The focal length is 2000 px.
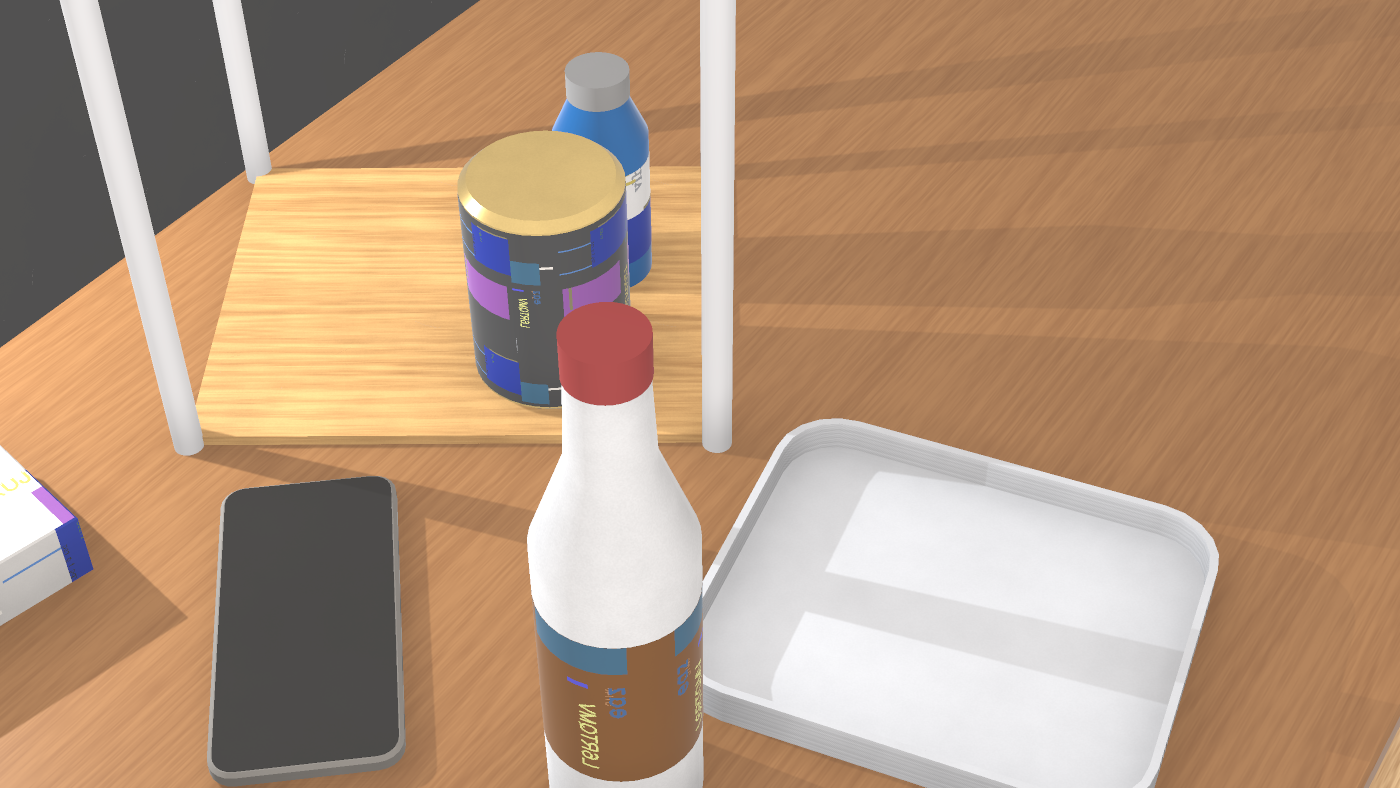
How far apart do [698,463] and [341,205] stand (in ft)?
0.862

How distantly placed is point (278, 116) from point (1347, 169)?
74.4 cm

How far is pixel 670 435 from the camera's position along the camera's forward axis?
914 millimetres

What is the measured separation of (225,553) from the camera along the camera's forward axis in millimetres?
857

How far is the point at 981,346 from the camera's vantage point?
38.00 inches

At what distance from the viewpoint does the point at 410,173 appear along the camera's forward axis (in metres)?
1.061

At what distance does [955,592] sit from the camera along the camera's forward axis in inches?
33.29

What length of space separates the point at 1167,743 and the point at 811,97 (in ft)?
1.527

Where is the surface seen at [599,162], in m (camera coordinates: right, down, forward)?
(-0.044, -0.102, 0.882)

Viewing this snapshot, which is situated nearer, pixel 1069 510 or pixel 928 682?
pixel 928 682

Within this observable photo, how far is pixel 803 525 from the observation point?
0.874 m

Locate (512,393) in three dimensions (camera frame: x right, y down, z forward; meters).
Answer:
(-0.086, 0.000, 0.920)

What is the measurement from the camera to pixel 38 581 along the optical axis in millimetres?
840

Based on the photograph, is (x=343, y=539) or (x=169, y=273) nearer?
(x=343, y=539)

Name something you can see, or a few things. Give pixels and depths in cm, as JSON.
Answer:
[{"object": "bottle", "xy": [616, 574], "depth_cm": 65.9}, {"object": "phone", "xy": [307, 633], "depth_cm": 82.4}]

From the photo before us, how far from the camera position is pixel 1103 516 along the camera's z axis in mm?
875

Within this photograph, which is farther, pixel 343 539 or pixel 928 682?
pixel 343 539

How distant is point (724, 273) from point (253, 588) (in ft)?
0.783
